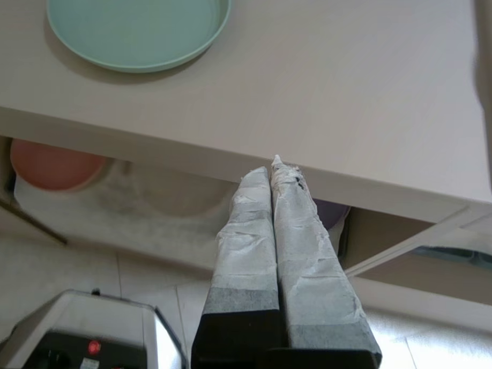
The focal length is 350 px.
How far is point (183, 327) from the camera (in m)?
1.06
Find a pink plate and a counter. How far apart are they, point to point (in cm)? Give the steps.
Pink plate: at (53, 163), depth ≈ 75.2 cm
Counter: at (326, 108), depth ≈ 35.3 cm
Difference in the image plane ≈ 50.2 cm
Depth difference = 75.2 − 35.3 = 39.9 cm
Straight-line distance = √(difference in the image plane² + depth difference²) = √(50.2² + 39.9²) = 64.1 cm
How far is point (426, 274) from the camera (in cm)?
78.2
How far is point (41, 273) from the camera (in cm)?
109.2
